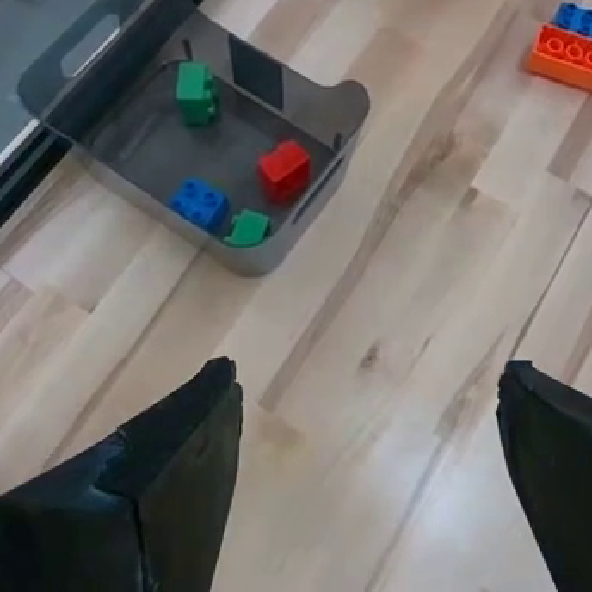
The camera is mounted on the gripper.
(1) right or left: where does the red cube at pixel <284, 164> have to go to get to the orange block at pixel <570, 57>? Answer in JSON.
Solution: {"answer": "right"}
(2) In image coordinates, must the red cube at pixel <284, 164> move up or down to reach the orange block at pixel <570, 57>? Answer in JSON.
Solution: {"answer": "up"}
